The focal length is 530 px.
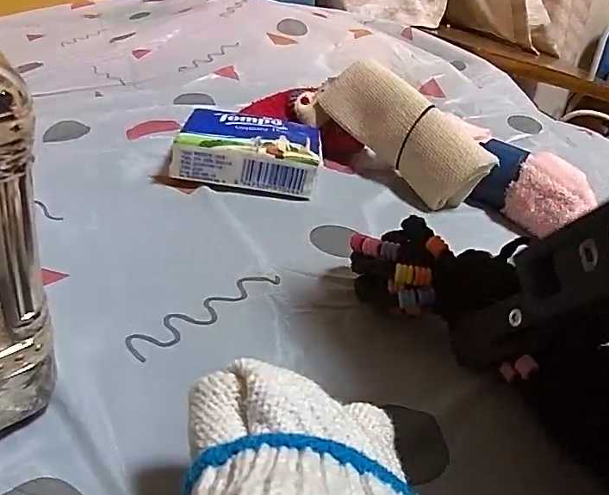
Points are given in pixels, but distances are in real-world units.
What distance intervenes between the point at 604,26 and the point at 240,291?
6.346ft

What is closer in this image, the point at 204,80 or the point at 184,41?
the point at 204,80

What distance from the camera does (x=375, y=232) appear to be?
0.253m

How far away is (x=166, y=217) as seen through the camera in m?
0.234

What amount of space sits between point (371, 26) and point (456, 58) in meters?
0.151

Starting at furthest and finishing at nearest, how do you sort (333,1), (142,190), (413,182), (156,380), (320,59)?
(333,1)
(320,59)
(413,182)
(142,190)
(156,380)

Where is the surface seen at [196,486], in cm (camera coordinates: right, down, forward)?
(-1.8, 3.9, 7.9)

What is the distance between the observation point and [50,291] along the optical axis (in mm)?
177

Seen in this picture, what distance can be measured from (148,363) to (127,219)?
9.4 centimetres

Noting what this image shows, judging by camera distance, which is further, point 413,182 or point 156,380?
point 413,182

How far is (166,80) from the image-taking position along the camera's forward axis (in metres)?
0.426

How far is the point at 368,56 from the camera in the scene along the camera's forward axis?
0.493 m

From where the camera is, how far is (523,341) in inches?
6.21

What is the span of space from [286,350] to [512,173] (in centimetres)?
18.7

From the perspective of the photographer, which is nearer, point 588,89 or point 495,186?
point 495,186

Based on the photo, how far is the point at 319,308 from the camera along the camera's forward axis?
0.192 metres

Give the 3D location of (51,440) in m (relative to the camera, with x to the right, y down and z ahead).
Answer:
(-0.068, 0.048, 0.123)

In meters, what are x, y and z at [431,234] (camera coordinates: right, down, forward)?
(0.047, -0.006, 0.195)

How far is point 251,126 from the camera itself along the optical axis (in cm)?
27.3

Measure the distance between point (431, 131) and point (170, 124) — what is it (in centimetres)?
16.0

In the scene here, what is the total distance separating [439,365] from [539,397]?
3.7 cm

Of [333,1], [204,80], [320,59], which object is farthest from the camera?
[333,1]

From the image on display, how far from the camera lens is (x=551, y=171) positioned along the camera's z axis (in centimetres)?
27.6
